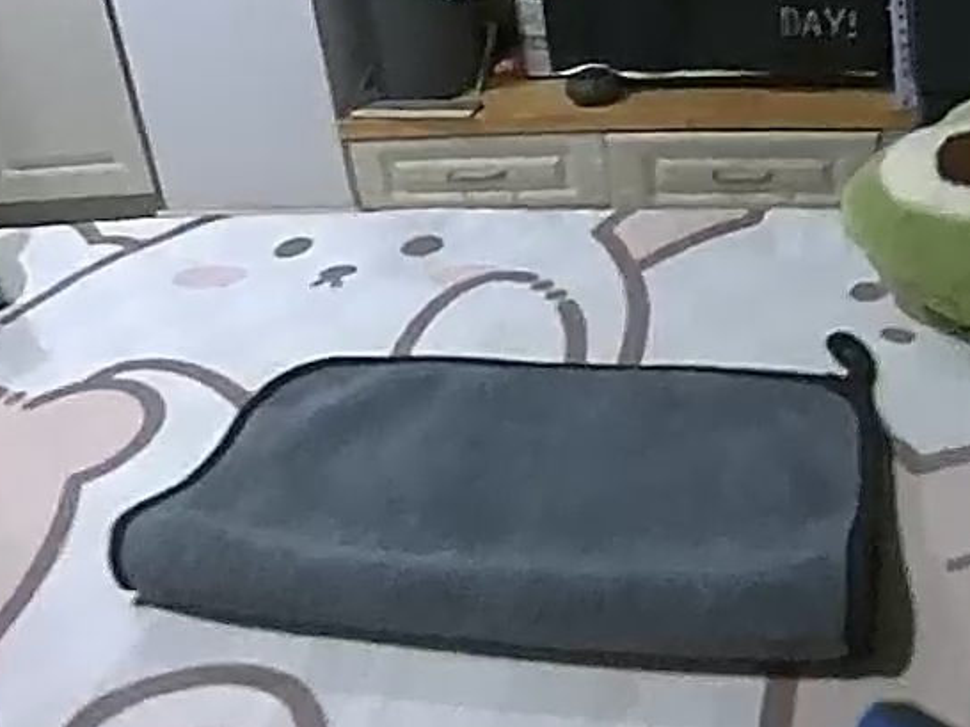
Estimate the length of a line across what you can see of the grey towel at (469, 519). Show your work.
Actual size ≈ 31.1 cm
Endpoints: (112, 538), (890, 498)
Size in the image = sqrt((890 - 112)^2 + (538 - 498)^2) = 779 px
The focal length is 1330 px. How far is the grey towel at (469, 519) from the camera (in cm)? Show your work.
Distance = focal length * actual size / size in the image = 1330 * 31.1 / 779 = 53.1 cm
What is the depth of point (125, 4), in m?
2.450
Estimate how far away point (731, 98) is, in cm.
224.0
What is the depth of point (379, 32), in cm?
241.1
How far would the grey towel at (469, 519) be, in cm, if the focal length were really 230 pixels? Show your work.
Distance = focal length * actual size / size in the image = 230 * 31.1 / 779 = 9.2 cm
